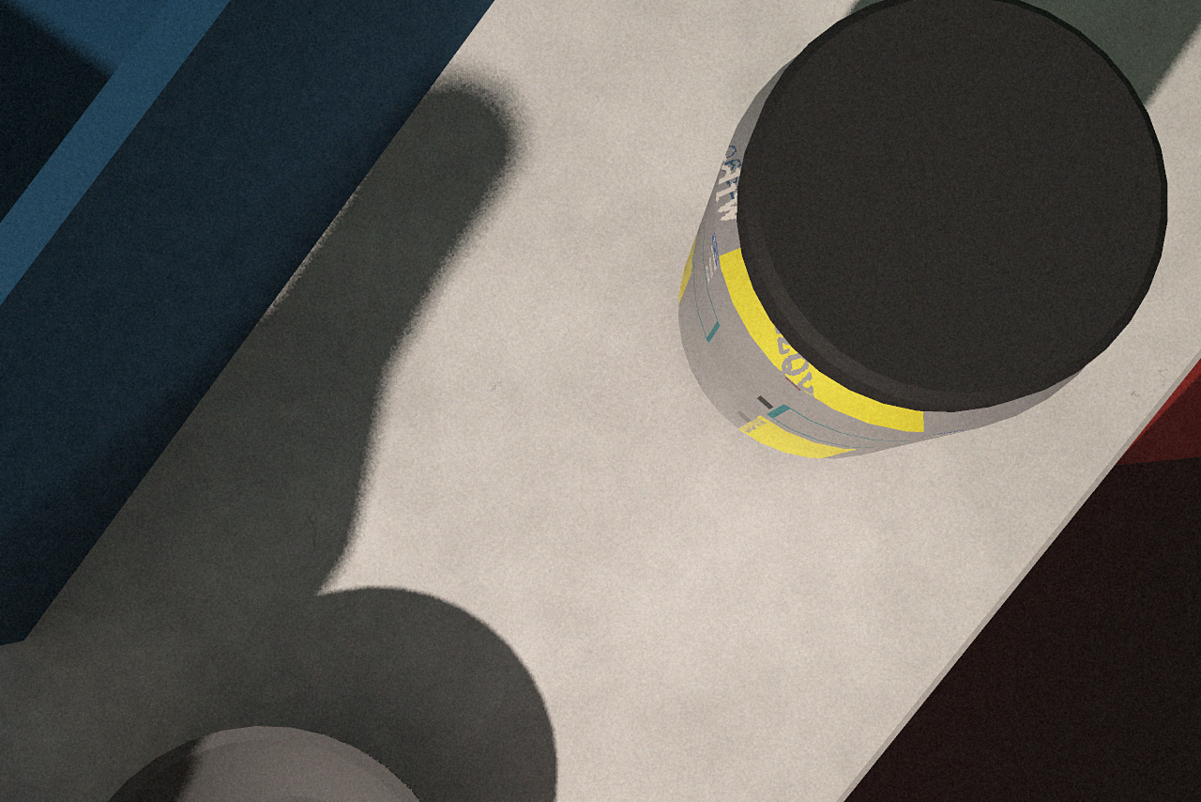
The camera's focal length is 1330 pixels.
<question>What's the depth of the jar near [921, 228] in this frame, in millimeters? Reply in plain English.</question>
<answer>The distance from the camera to the jar near [921, 228] is 207 mm.</answer>
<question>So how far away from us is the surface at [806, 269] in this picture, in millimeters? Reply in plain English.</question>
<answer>The surface at [806, 269] is at a depth of 207 mm.</answer>
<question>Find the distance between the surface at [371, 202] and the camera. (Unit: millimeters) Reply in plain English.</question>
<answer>The range from the camera to the surface at [371, 202] is 336 mm.</answer>
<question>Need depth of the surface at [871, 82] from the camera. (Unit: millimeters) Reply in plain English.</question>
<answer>The scene depth at the surface at [871, 82] is 209 mm.</answer>
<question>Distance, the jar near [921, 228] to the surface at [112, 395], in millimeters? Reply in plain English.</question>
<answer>The estimated distance from the surface at [112, 395] to the jar near [921, 228] is 170 mm.</answer>
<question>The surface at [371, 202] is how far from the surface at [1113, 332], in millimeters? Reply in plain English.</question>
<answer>A string stretched from the surface at [1113, 332] to the surface at [371, 202] would measure 193 mm.</answer>
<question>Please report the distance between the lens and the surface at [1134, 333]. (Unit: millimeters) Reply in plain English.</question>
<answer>The camera sees the surface at [1134, 333] at a depth of 334 mm.</answer>
